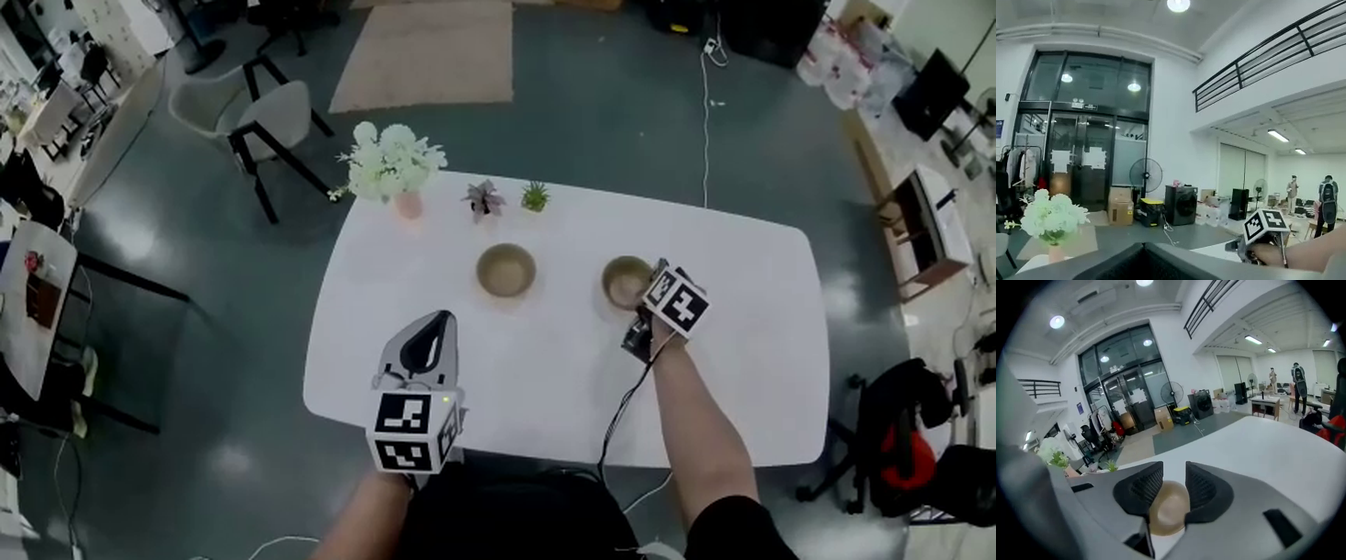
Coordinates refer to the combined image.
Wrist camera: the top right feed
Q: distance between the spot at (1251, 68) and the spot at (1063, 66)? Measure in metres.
Roughly 4.969 m
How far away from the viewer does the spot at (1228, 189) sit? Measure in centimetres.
Roughly 514.4 cm
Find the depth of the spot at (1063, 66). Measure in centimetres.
Roughly 341.7 cm
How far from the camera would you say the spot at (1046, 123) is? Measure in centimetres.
Roughly 286.8 cm
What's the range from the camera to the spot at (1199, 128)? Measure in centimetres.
Roughly 425.3 cm
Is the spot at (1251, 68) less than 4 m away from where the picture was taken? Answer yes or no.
Yes
